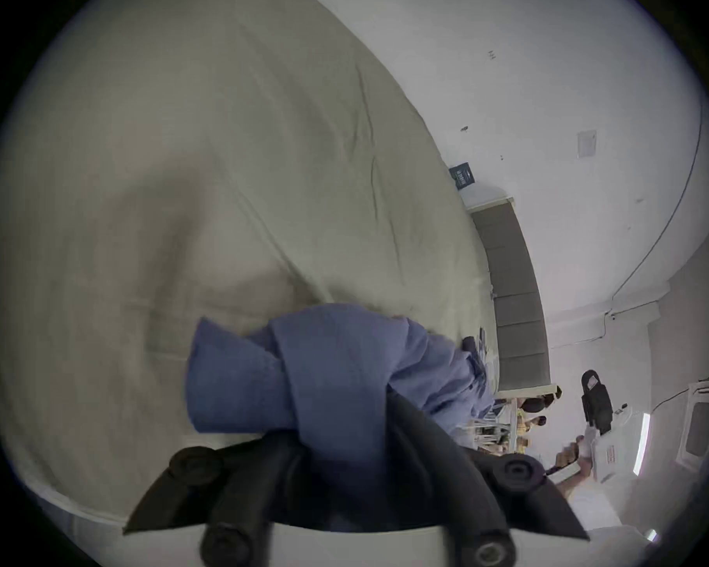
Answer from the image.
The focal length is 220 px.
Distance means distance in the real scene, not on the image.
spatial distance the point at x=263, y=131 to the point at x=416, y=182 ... 326 mm
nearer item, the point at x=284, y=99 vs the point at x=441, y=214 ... the point at x=284, y=99
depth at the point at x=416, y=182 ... 377 mm
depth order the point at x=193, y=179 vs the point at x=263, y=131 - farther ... the point at x=263, y=131
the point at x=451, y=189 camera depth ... 801 mm
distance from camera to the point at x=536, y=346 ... 807 mm
